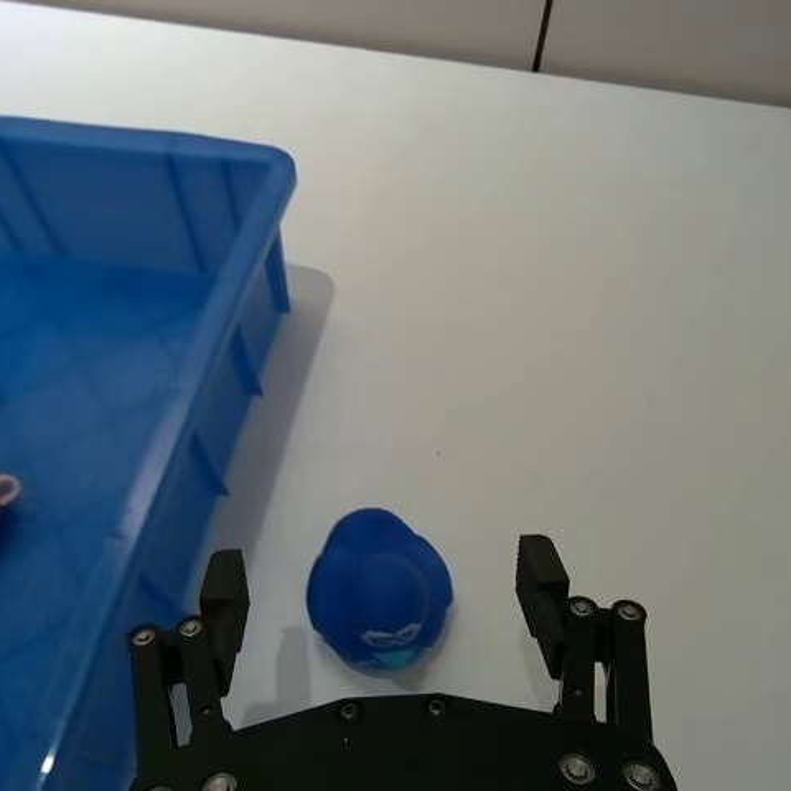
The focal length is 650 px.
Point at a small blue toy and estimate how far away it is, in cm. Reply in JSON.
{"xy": [379, 584], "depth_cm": 18.9}
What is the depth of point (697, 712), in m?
0.206
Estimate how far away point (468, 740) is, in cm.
10.5
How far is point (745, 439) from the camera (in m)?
0.264
